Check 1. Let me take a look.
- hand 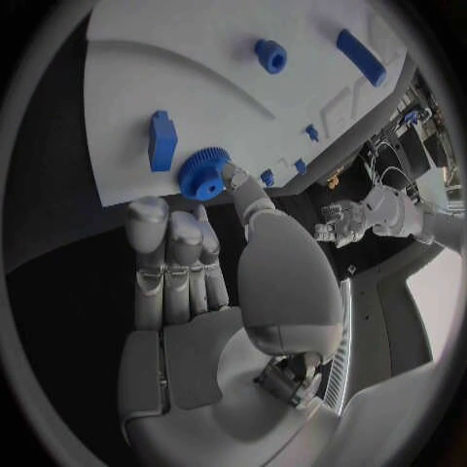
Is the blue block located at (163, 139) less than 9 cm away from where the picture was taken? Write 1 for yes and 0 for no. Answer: 1
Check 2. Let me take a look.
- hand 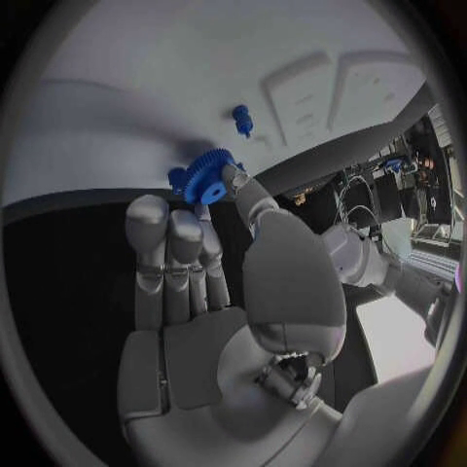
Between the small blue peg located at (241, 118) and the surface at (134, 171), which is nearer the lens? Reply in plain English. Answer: That's the small blue peg located at (241, 118).
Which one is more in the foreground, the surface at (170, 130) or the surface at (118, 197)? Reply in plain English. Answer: The surface at (170, 130) is closer.
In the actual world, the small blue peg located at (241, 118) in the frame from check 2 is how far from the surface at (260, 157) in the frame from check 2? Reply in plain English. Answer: 10.7 cm or so.
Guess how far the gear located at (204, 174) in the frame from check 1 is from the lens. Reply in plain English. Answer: The camera is 11.7 cm from the gear located at (204, 174) in the frame from check 1.
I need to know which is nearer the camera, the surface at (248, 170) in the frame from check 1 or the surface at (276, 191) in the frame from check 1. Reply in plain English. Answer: The surface at (248, 170) in the frame from check 1, it seems.
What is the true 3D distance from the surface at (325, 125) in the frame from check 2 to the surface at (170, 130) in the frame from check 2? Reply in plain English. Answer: I'd say 17.7 cm.
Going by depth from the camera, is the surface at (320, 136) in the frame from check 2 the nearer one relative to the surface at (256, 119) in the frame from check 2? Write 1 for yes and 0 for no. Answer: 0
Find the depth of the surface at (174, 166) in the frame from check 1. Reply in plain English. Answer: Somewhere near 11.2 cm.
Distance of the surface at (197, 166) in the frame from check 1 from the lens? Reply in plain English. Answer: The camera is 11.0 cm from the surface at (197, 166) in the frame from check 1.
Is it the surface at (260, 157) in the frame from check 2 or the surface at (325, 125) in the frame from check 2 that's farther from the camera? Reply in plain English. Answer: The surface at (260, 157) in the frame from check 2 is the farther one.
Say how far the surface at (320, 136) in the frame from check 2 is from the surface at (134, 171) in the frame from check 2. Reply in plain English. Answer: Somewhere around 24.4 cm.
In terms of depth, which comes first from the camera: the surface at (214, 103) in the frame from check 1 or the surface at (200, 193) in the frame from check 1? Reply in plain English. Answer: Going with the surface at (214, 103) in the frame from check 1.
